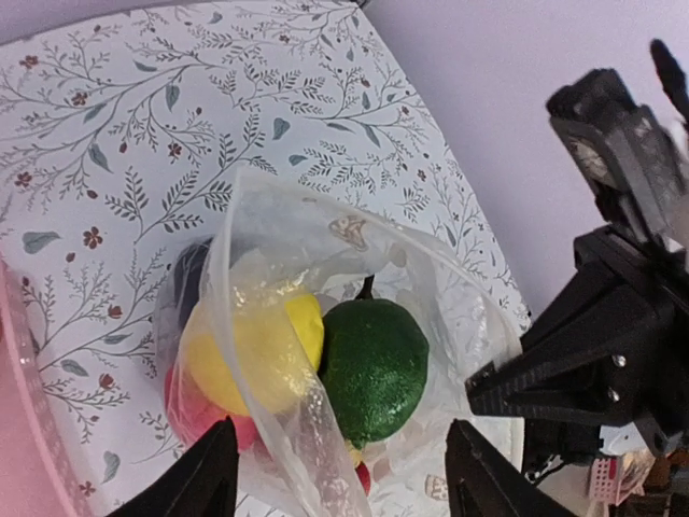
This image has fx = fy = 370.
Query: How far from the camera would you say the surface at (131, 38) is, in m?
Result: 0.289 metres
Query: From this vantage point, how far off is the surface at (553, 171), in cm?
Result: 48.5 centimetres
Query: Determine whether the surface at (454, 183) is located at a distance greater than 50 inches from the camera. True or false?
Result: false
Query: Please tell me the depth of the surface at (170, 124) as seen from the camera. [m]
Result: 0.298 metres
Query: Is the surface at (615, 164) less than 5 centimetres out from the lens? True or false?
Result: false
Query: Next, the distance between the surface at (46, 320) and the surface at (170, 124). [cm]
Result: 20.0 centimetres
